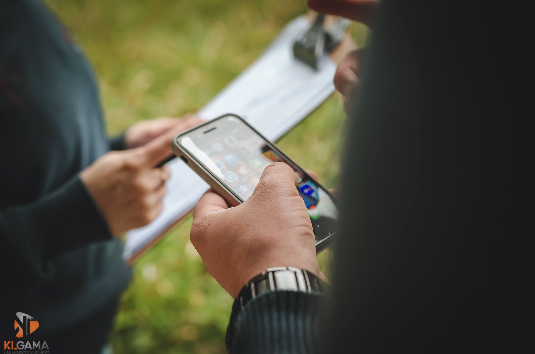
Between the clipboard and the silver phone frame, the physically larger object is the clipboard.
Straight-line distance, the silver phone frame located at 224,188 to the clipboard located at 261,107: 6 inches.
